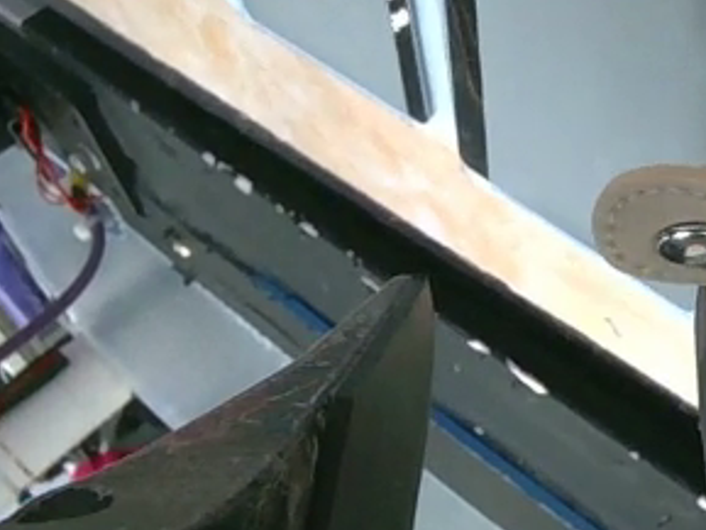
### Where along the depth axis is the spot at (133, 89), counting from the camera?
39.9 cm

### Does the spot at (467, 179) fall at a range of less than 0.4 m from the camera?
yep

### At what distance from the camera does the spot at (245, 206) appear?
37.5 cm

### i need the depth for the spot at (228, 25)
28.0 cm

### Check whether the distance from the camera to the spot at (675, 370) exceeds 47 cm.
nope

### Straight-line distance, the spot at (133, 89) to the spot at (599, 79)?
27.2 cm

